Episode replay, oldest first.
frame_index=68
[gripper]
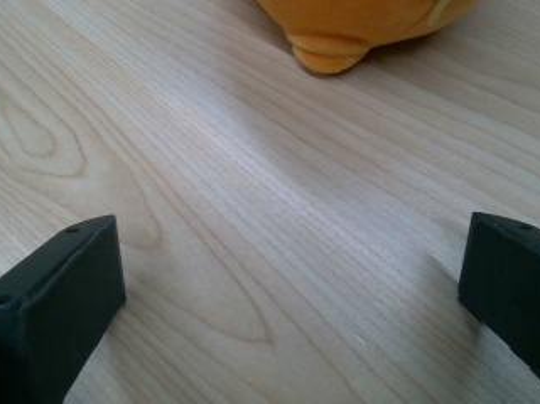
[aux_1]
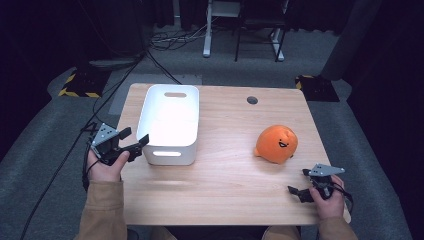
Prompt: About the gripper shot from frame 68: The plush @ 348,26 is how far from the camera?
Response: 11.6 centimetres.

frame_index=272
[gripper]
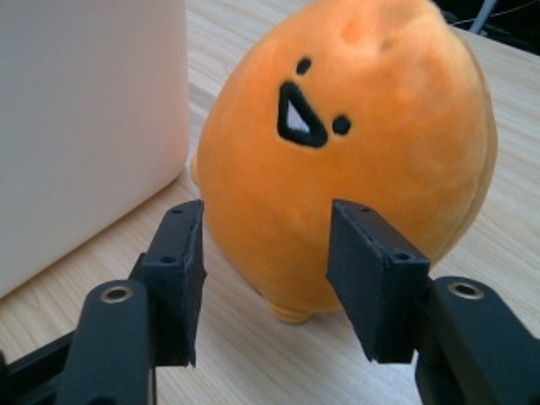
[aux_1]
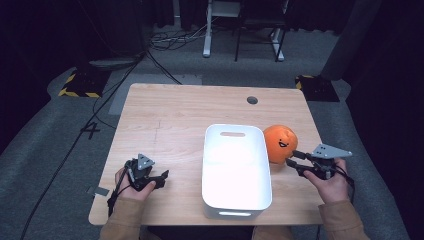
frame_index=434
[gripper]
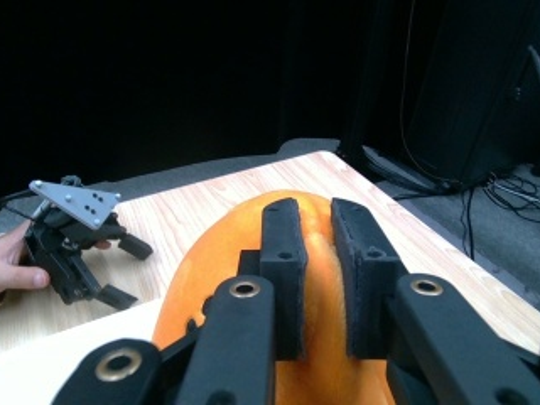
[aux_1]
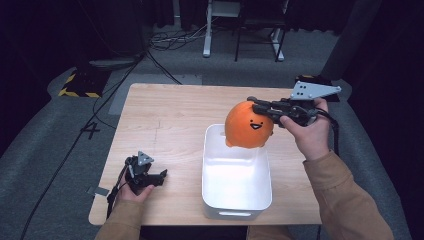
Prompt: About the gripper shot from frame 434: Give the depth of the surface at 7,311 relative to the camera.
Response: 41.5 centimetres.

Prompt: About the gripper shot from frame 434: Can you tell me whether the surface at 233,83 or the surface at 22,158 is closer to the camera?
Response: The surface at 22,158.

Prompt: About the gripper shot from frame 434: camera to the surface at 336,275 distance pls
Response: 8.9 centimetres.

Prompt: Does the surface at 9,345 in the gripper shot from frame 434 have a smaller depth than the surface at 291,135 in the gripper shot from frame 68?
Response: No.

